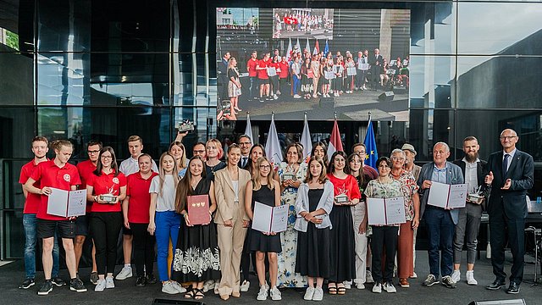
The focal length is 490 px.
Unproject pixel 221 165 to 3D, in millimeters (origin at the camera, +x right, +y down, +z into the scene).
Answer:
(-613, 163, 6047)

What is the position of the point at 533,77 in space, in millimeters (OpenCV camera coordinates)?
(5166, -1472, 9594)

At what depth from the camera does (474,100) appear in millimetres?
9555

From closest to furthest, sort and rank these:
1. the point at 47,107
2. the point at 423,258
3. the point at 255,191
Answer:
the point at 255,191, the point at 423,258, the point at 47,107

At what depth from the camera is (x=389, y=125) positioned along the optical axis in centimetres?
952

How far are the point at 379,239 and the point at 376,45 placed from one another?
15.7ft

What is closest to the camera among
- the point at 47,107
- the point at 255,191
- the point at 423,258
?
the point at 255,191

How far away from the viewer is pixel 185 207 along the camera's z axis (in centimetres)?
544

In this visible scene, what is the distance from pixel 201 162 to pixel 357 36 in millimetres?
5241

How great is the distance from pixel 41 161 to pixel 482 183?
542cm

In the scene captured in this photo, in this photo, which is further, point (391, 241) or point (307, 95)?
point (307, 95)

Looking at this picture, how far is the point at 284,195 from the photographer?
5715 millimetres

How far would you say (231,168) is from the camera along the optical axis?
5.54 meters

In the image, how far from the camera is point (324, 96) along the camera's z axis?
939 centimetres

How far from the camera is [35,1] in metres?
9.55

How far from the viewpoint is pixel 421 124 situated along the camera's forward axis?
9.58m

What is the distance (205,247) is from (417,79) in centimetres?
608

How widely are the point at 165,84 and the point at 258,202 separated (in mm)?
5037

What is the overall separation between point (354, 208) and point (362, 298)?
1.05m

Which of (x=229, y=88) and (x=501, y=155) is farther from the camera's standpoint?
(x=229, y=88)

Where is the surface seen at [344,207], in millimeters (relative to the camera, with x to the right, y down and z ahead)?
(853, 646, 5684)

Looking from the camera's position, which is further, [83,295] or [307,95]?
[307,95]

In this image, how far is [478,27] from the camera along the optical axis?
9.63 metres
